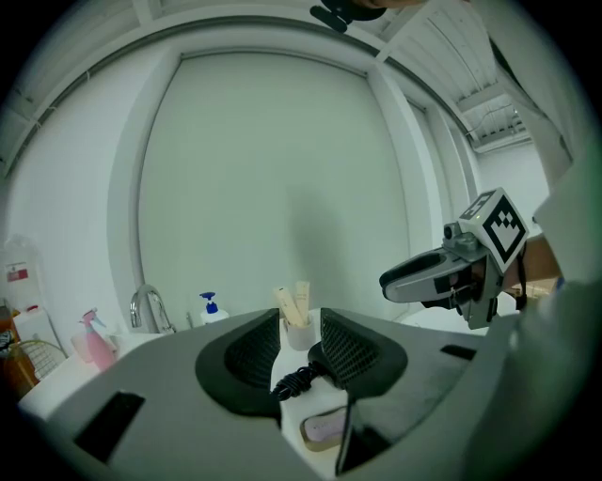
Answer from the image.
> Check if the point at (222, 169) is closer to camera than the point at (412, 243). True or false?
true
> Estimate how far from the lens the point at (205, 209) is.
0.531 m.
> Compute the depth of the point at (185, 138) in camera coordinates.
Its depth is about 0.487 m.
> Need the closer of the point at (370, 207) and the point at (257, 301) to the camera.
Closer: the point at (257, 301)
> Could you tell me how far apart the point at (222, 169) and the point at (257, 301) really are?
About 0.607 m, straight-line.
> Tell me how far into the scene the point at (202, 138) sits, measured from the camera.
0.513 m from the camera.
